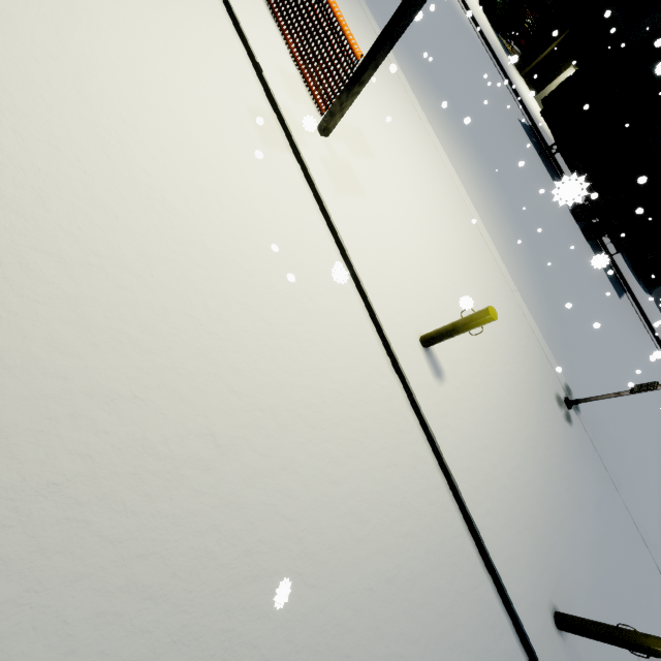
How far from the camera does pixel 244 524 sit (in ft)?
9.53

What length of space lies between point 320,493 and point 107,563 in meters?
1.83

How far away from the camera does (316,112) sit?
227 inches

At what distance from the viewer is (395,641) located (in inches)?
130

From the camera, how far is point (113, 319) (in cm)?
287

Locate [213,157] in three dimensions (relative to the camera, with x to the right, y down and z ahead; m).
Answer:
(-1.49, -2.19, 4.19)

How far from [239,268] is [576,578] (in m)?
7.02

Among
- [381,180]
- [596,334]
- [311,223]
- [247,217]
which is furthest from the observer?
[596,334]

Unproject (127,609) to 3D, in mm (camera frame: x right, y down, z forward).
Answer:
(-1398, 1925, 2277)

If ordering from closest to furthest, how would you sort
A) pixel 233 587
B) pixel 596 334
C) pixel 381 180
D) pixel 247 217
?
pixel 233 587 → pixel 247 217 → pixel 381 180 → pixel 596 334

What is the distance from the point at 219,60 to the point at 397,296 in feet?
14.6

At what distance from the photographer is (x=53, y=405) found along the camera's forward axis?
245 centimetres

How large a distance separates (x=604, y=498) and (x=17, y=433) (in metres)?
9.60

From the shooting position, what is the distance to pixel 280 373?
3646 millimetres

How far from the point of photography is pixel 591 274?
14945 millimetres

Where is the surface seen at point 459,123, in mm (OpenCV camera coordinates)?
(4441, -7152, 11414)

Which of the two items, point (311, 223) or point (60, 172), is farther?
point (311, 223)

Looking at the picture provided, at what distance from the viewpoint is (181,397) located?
9.73 feet

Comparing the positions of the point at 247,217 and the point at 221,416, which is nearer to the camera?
the point at 221,416

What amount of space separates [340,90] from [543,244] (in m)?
10.2

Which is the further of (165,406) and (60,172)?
(60,172)

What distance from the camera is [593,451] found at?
7441 millimetres

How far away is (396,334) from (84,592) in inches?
160
